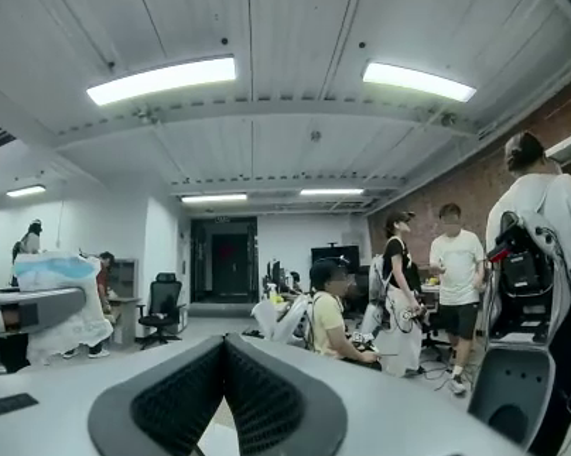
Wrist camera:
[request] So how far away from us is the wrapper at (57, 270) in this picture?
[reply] That's 12.7 centimeters.
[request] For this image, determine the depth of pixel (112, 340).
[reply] Pixel (112, 340) sits about 208.8 centimeters away.
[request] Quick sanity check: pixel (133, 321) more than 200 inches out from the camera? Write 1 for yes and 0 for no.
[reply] 0
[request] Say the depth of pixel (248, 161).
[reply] About 332.9 centimeters from the camera.
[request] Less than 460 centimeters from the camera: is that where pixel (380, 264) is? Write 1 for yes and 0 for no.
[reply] 1
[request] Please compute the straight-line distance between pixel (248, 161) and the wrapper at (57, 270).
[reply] Close to 341.1 centimeters.
